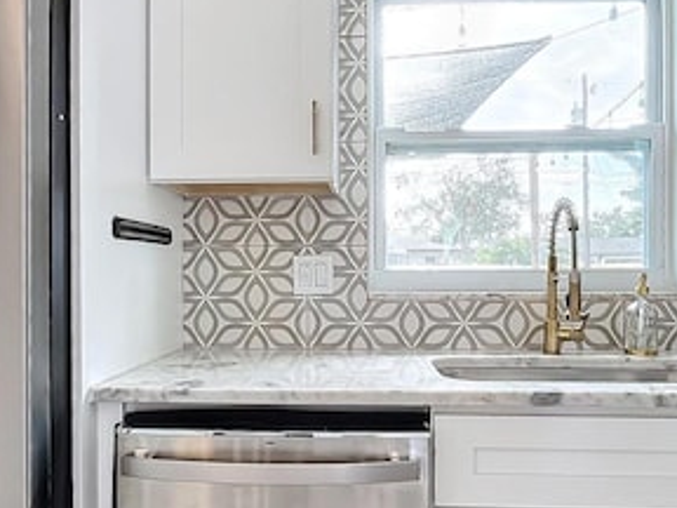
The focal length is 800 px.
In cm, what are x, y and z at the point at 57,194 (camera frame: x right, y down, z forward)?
(-51, -11, 143)

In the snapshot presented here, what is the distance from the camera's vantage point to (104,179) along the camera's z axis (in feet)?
5.28

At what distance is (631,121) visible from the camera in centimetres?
233

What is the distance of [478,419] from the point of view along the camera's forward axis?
1513 millimetres

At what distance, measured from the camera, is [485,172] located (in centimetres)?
234

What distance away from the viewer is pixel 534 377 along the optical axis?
6.78 ft

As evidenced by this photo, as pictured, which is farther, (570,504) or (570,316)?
(570,316)

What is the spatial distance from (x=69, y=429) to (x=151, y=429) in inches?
6.0

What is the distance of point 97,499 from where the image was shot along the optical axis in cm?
148

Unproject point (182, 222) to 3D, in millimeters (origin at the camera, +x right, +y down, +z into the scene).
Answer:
(-442, -85, 2246)

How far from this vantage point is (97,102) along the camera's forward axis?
158cm

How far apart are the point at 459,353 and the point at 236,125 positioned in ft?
2.86

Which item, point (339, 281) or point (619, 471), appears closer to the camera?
point (619, 471)

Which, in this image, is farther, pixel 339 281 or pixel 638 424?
pixel 339 281

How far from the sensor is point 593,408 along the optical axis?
4.89 feet

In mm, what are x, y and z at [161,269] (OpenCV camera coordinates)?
(-456, 43, 2036)

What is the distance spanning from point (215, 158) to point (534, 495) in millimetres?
1029

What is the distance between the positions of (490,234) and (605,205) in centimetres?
34

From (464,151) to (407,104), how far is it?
0.22 metres

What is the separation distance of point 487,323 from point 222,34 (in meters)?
1.04

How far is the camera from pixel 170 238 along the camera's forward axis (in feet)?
6.76
